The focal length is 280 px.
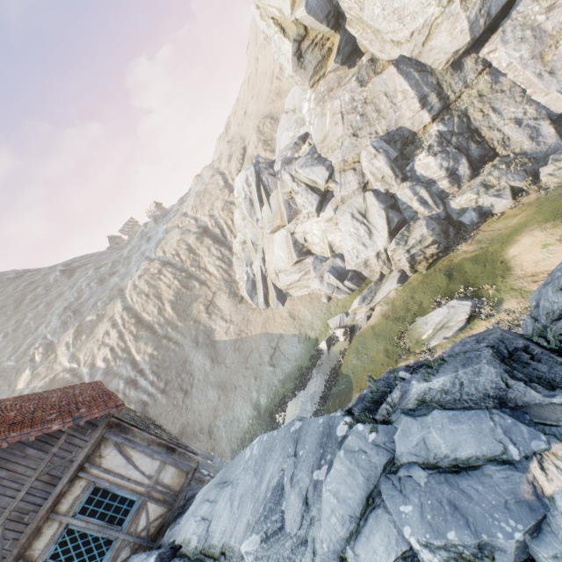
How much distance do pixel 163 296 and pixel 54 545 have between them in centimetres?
3682

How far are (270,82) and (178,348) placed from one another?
48.3 meters

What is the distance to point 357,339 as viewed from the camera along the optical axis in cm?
1955

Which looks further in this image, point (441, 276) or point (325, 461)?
point (441, 276)

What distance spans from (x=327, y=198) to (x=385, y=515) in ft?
80.7

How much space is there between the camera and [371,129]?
2230 centimetres

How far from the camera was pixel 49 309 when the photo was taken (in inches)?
2534

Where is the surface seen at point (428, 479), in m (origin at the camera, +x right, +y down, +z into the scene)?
(2.06, 2.79, 3.94)

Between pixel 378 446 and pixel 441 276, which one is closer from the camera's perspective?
pixel 378 446

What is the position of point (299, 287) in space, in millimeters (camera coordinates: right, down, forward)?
(1922, 671, 28609)

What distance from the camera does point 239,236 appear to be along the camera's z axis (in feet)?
125

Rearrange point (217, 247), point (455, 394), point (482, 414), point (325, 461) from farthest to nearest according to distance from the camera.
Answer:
1. point (217, 247)
2. point (325, 461)
3. point (455, 394)
4. point (482, 414)

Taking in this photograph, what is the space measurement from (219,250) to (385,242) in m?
25.4

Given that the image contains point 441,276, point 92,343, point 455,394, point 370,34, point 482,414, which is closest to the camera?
point 482,414

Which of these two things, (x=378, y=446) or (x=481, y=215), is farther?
(x=481, y=215)

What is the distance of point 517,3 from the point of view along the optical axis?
53.1 ft

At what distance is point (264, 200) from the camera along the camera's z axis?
31.5m

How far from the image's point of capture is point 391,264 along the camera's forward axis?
70.0ft

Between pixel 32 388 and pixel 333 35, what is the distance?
57.3 m

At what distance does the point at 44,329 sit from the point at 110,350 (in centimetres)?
2941

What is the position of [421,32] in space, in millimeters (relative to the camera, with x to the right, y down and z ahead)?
(9216, -16222, 18375)

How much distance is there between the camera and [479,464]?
371 cm

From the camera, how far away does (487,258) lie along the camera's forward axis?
15367 millimetres
